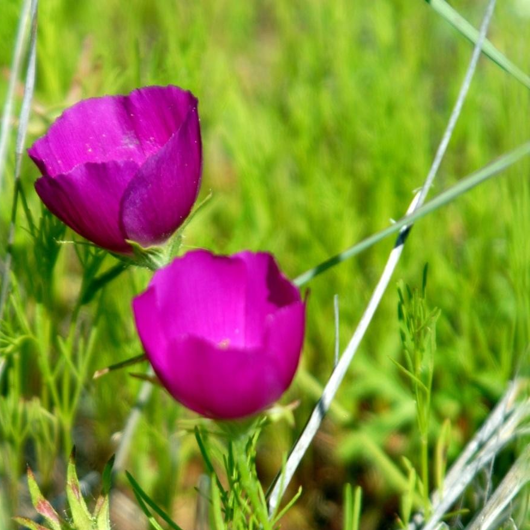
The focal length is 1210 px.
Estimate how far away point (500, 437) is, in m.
0.370
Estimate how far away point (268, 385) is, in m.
0.273
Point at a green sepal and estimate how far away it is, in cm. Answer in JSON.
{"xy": [77, 500], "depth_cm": 29.8}
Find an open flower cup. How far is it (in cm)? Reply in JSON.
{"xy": [123, 166], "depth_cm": 29.4}
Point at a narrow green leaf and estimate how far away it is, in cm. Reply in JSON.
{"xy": [164, 516], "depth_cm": 31.8}
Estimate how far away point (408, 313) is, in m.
0.322
